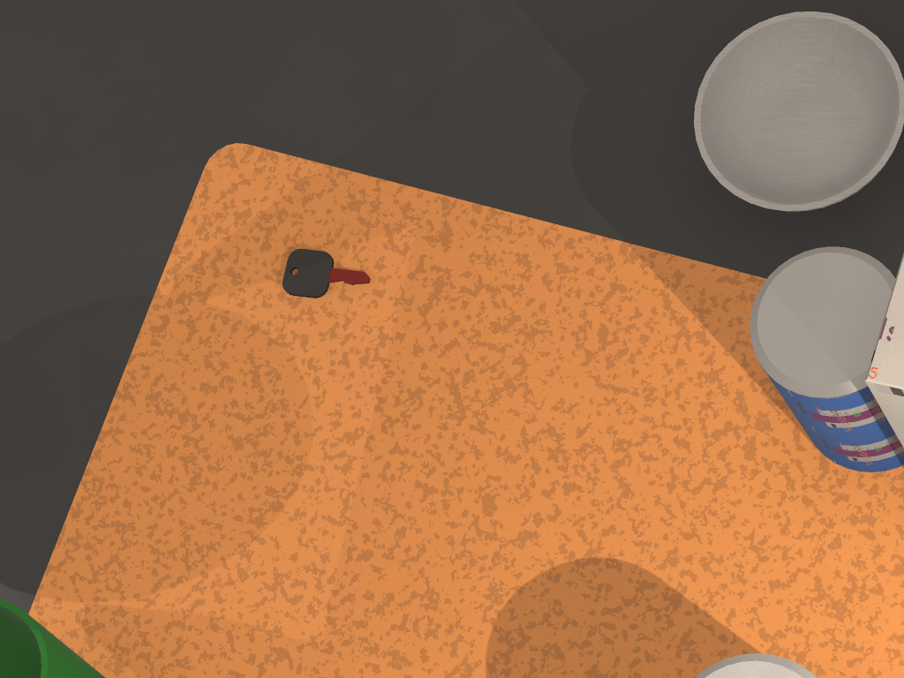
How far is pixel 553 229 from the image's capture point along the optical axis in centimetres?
144.6

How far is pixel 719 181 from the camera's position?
1396 millimetres

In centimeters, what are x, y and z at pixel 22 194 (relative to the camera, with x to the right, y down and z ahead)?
(-21.6, -7.3, 153.9)

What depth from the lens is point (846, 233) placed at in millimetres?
1403

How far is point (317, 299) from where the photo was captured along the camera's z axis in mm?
1472

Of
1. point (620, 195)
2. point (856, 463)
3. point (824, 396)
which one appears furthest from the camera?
point (620, 195)

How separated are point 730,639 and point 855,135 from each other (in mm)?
242

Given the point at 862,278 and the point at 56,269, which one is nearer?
the point at 862,278

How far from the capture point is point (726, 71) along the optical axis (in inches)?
55.91

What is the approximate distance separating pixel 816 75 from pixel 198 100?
0.313 meters

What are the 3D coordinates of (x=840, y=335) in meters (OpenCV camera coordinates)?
(0.160, -0.002, 1.258)

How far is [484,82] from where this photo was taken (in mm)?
1482

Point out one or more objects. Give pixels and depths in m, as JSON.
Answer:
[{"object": "bowl", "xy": [800, 111], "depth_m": 1.424}]

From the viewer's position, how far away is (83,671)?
137.8cm

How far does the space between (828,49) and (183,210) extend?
328mm

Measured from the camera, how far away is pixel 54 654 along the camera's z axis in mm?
1339

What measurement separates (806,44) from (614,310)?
15.2 centimetres

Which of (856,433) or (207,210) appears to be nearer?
(856,433)
